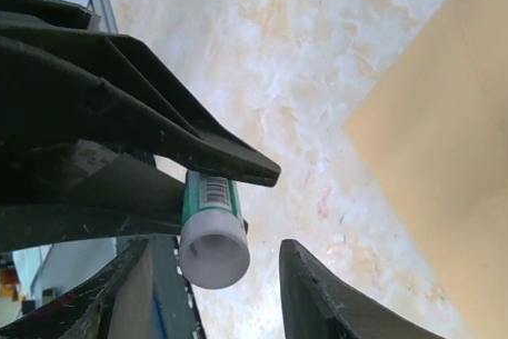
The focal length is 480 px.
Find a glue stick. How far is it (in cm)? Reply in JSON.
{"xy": [213, 245], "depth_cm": 13.1}
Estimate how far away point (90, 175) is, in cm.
16.7
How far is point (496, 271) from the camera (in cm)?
20.4
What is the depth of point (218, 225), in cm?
13.2
